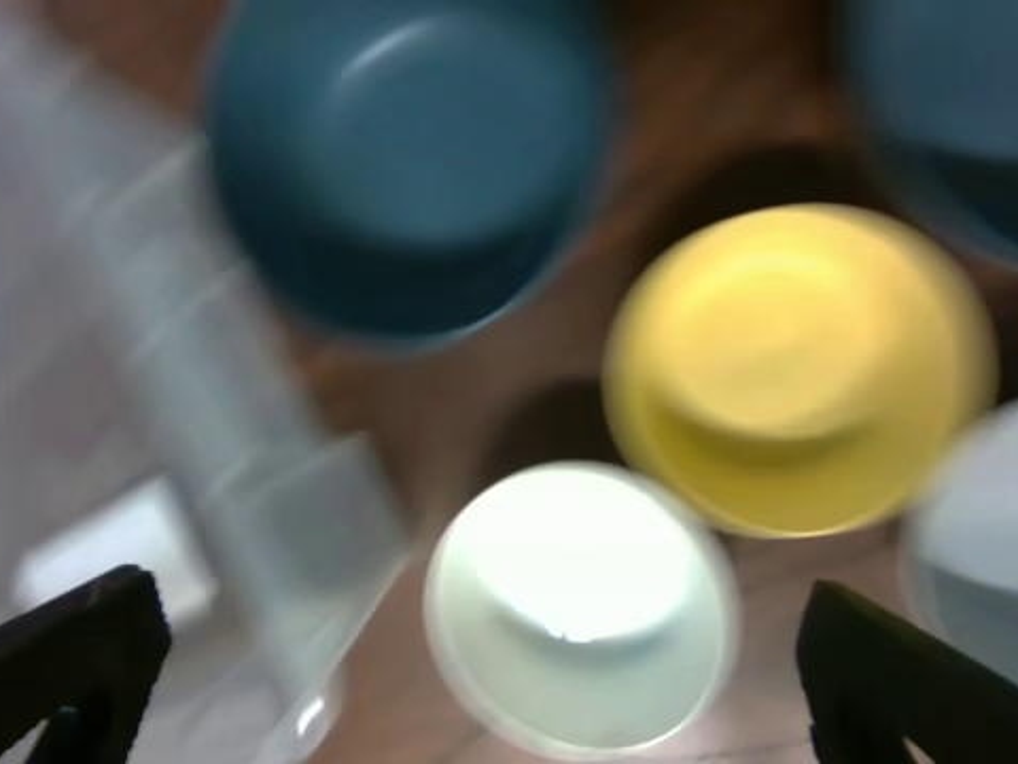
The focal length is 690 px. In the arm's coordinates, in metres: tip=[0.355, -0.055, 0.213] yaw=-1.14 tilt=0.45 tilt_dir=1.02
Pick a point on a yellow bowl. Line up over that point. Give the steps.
Yellow bowl: at (800, 370)
Spot straight below the gripper: (600, 428)
Offset right in the image ~ 0.081 m
Offset up in the image ~ 0.029 m
Image right, in the arm's axes = (cos(yaw), sin(yaw)) = (cos(-1.14), sin(-1.14)) = (0.418, -0.909)
Image up, in the arm's axes = (-sin(yaw), cos(yaw)) = (0.909, 0.418)
Move = offset right * image right + offset up * image up = 0.081 * (0.418, -0.909) + 0.029 * (0.909, 0.418) = (0.060, -0.062) m
New position = tip + move = (0.355, -0.055) + (0.060, -0.062) = (0.415, -0.117) m
Distance to move = sqrt(0.060**2 + (-0.062)**2) = 0.086 m
Lined up before the move (within 0.02 m)? 0.086 >= 0.02, so no
